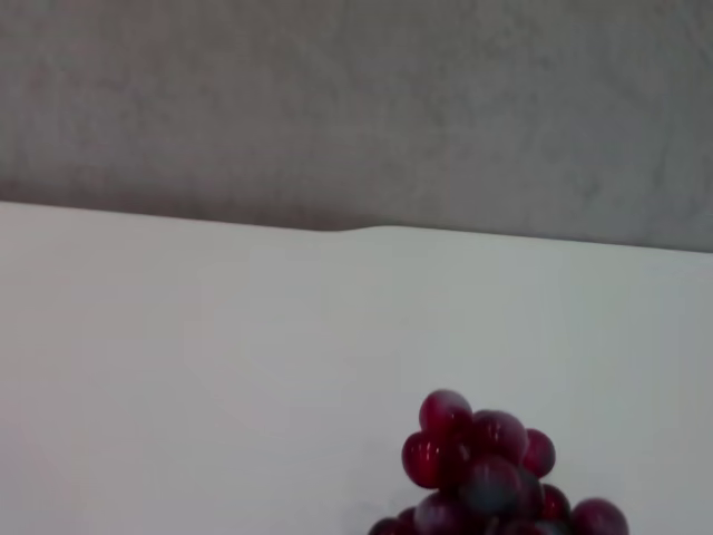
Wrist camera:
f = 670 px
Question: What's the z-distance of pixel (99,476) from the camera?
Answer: Its depth is about 29.4 centimeters.

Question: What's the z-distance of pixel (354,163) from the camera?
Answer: Its depth is about 52.2 centimeters.

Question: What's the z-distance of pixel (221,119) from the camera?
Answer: Its depth is about 53.8 centimeters.

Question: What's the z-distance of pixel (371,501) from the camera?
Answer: Its depth is about 28.2 centimeters.

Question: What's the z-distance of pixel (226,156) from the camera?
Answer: Its depth is about 55.2 centimeters.

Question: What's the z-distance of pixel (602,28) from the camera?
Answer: Its depth is about 42.9 centimeters.

